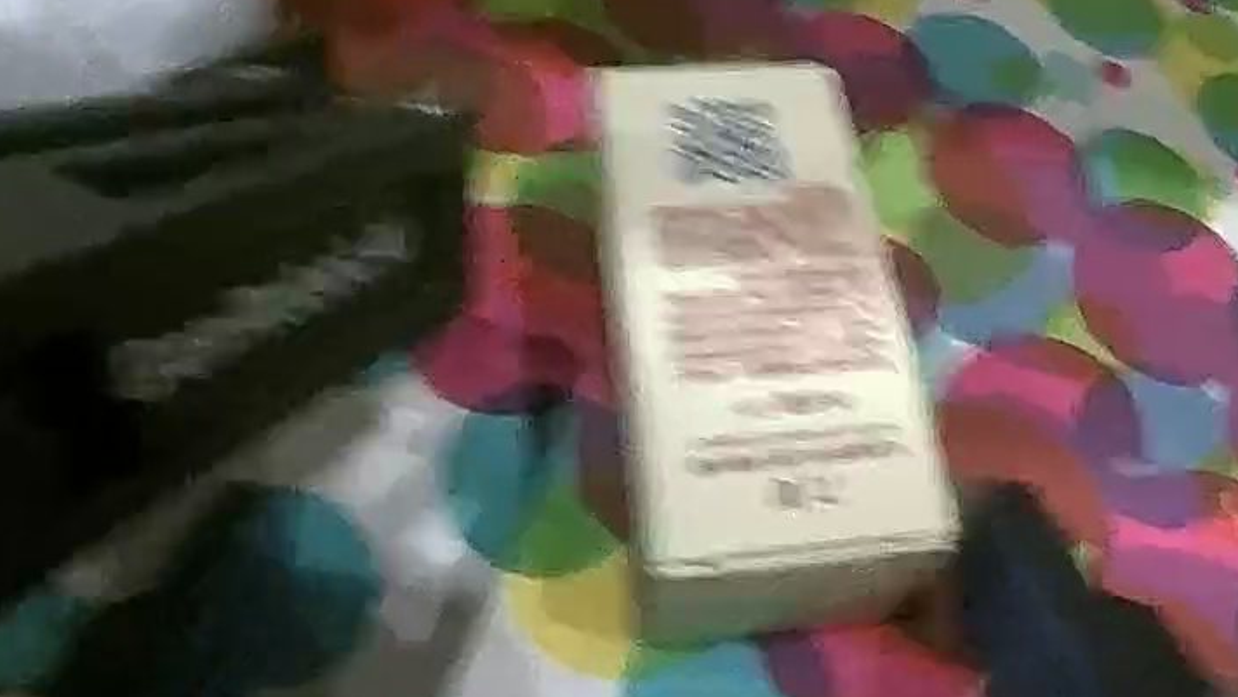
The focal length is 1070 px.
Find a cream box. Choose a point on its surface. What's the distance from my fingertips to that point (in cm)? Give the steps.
Where the fingertips would meet: at (635, 515), depth ≈ 12.9 cm
Cream box: at (752, 345), depth ≈ 10.4 cm
Forward = object depth - fingertip depth = 10.4 - 12.9 = -2.5 cm
Right of the fingertips ≈ 1.1 cm
Down from the fingertips ≈ -2.4 cm
Total distance = sqrt(forward^2 + right^2 + down^2) = sqrt((-2.5)^2 + 1.1^2 + (-2.4)^2) = 3.6 cm
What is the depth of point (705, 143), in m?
0.117
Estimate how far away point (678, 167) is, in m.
0.116
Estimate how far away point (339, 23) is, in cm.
17.3
